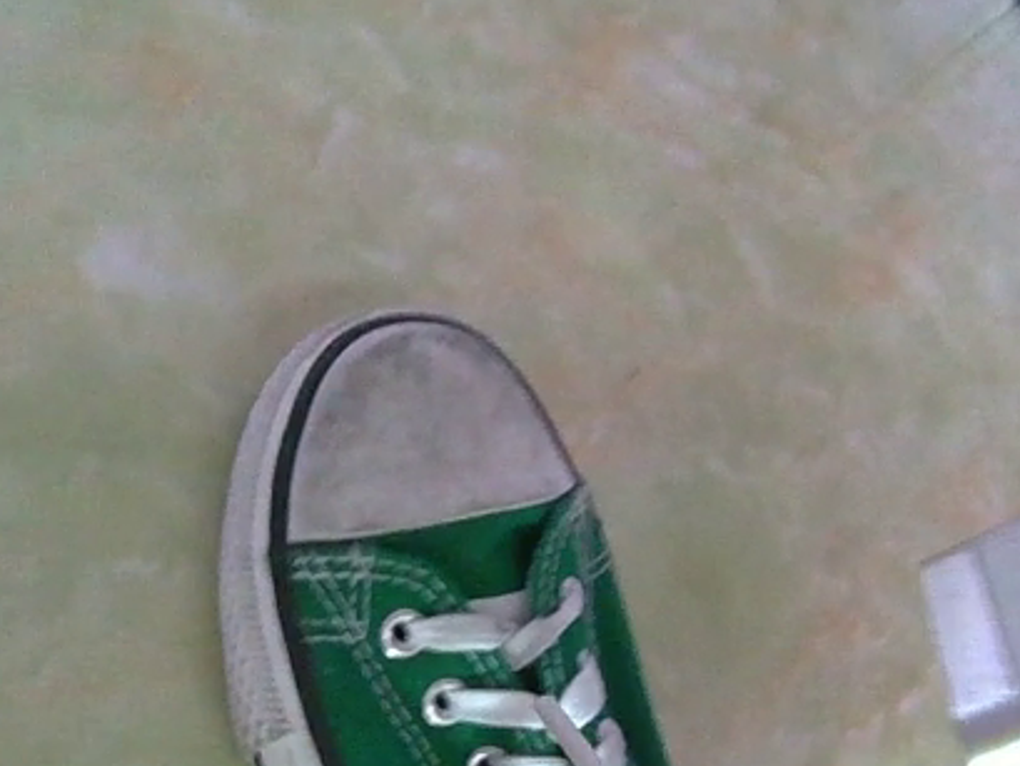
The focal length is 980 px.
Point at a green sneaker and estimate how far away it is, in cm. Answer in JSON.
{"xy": [425, 615], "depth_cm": 20.0}
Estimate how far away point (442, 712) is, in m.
0.203
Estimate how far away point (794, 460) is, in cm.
35.3
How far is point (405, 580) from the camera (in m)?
0.199
